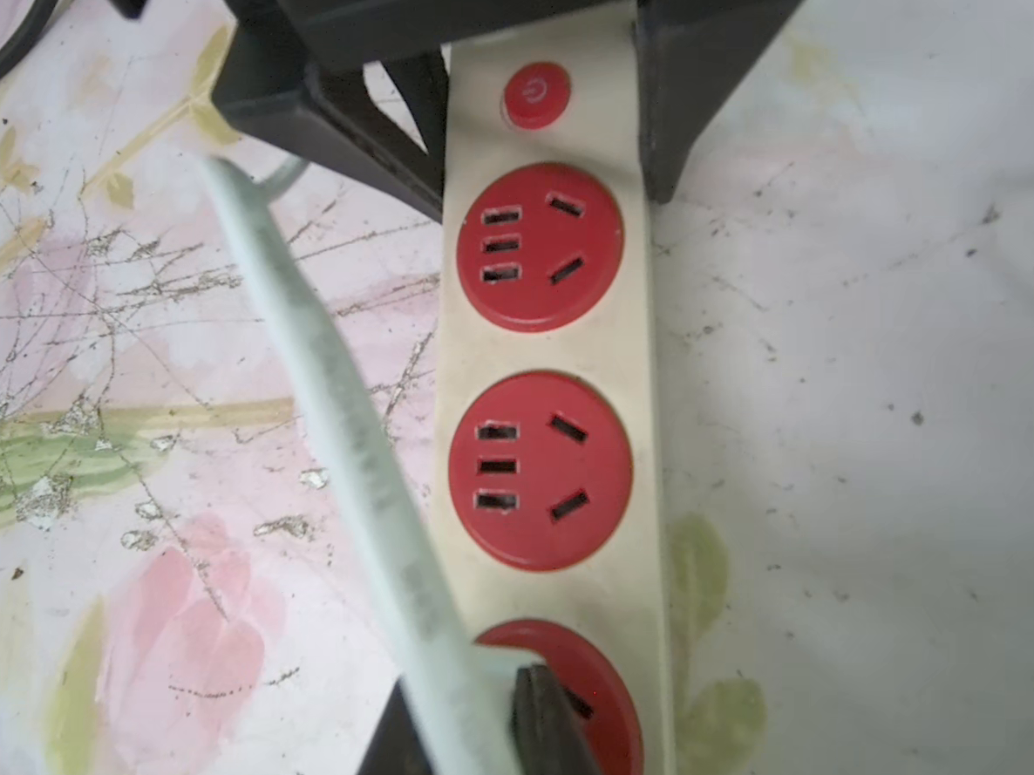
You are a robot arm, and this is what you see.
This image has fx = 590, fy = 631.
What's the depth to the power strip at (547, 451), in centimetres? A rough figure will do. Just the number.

11

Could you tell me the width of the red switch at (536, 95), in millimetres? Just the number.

15

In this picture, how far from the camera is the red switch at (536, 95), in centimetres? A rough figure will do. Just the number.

14

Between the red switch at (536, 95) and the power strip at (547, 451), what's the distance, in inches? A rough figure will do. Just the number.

3

